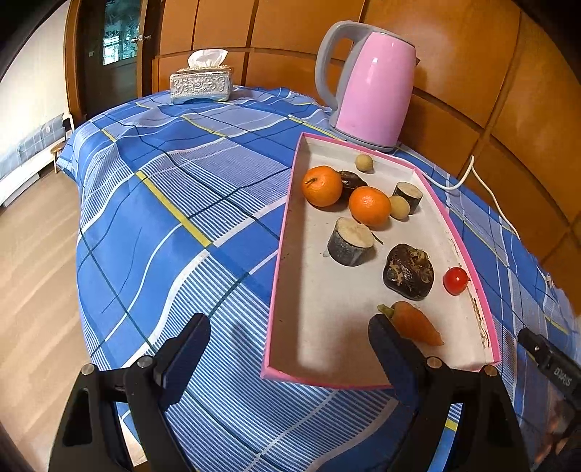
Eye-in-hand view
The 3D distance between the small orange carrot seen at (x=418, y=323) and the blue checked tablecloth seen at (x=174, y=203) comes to 223 mm.
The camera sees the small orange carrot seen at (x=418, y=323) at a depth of 128 mm.
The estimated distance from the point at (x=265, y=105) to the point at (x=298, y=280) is 479 mm.
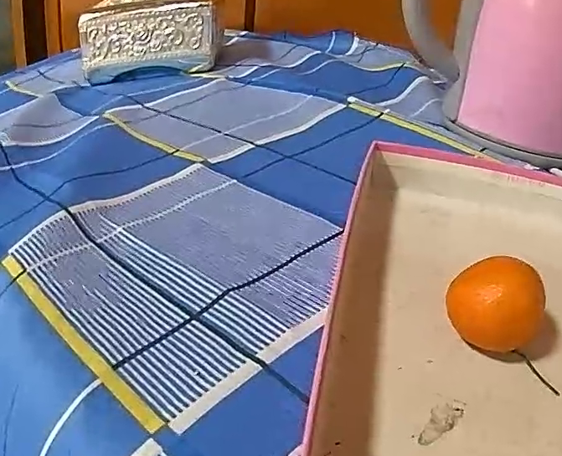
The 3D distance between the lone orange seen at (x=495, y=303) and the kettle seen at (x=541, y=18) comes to 258 mm.
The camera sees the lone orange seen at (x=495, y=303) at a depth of 178 mm.
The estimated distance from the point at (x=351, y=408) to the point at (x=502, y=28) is 310 mm.
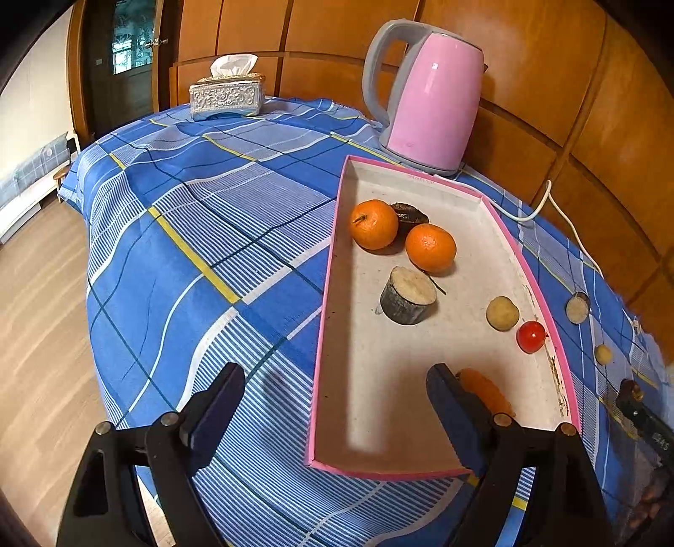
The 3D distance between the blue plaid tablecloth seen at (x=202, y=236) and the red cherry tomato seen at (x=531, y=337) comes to 273 mm.
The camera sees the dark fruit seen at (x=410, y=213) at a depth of 207 mm.
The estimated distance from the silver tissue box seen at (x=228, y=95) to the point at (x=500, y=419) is 641 mm.
